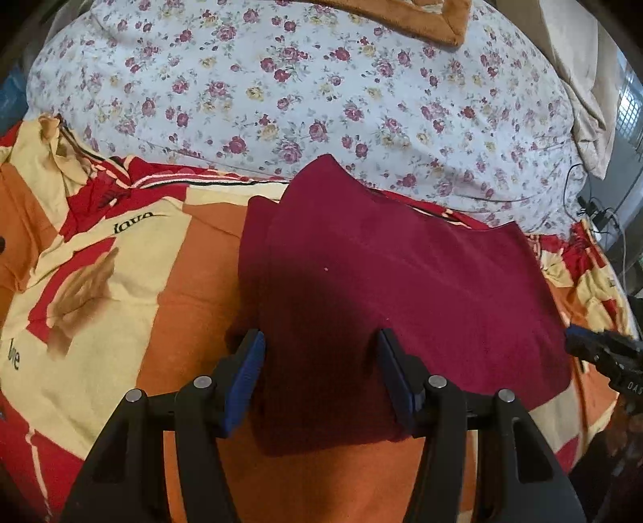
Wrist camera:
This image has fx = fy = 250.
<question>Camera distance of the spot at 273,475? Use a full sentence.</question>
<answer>From the lens, the spot at 273,475 is about 10.3 cm away.</answer>
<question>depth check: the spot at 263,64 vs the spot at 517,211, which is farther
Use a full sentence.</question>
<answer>For the spot at 263,64 versus the spot at 517,211, the deeper object is the spot at 517,211.</answer>
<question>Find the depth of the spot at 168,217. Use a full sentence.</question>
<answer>The scene depth at the spot at 168,217 is 22.3 cm.</answer>
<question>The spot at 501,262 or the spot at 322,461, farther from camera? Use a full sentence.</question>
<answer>Of the spot at 501,262 and the spot at 322,461, the more distant from the viewpoint is the spot at 501,262.</answer>
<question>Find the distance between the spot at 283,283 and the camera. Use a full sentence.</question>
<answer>From the lens, the spot at 283,283 is about 14.2 cm away.</answer>
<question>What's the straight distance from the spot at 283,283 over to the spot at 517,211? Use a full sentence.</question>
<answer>The spot at 283,283 and the spot at 517,211 are 54.1 cm apart.</answer>
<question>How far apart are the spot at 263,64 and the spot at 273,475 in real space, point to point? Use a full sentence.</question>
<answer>The vector from the spot at 263,64 to the spot at 273,475 has a length of 43.4 cm.</answer>
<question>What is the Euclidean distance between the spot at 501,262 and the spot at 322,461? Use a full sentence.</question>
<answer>Taking depth into account, the spot at 501,262 and the spot at 322,461 are 29.5 cm apart.</answer>
